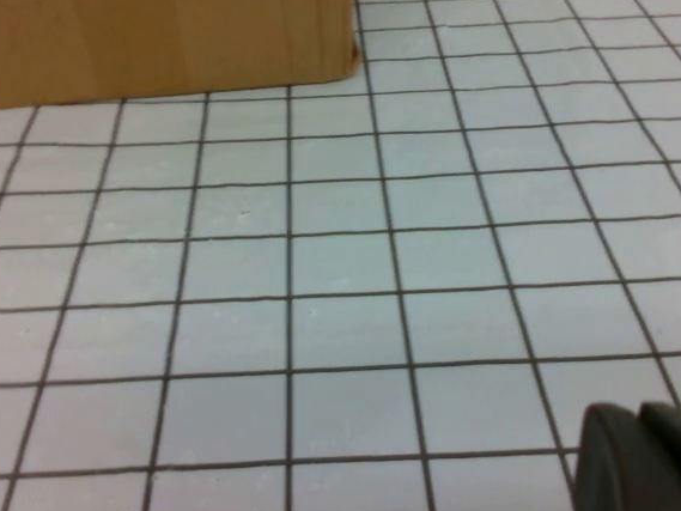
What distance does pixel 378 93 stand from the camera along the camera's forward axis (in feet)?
1.421

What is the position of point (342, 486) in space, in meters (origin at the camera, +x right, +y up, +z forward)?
(0.001, -0.081, 0.255)

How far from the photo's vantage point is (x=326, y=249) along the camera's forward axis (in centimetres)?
34.0

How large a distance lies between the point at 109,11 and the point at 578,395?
302 mm

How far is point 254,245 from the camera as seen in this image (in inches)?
13.49

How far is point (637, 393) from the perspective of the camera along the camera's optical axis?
0.923 feet

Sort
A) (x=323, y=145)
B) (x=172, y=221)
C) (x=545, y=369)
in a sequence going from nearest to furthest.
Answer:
1. (x=545, y=369)
2. (x=172, y=221)
3. (x=323, y=145)

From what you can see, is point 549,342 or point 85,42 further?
point 85,42

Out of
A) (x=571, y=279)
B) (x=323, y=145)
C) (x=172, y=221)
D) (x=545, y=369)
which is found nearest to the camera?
(x=545, y=369)

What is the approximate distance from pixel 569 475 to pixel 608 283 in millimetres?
100

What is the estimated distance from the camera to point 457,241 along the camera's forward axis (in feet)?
1.122

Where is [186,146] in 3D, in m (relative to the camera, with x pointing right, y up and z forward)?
(-0.085, 0.060, 0.400)

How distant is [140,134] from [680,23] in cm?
35.7

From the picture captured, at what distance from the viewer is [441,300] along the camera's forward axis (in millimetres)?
316

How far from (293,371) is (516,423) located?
0.289 ft

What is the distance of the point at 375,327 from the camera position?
30.6 centimetres

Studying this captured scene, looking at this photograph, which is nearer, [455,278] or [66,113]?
[455,278]

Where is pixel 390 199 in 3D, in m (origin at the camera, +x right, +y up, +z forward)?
(0.025, 0.028, 0.365)

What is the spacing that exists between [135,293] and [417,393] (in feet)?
0.433

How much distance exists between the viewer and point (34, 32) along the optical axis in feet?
1.287

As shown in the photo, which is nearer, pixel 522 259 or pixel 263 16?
pixel 522 259

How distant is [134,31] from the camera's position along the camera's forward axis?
401 mm

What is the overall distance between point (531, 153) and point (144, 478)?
25.3 centimetres
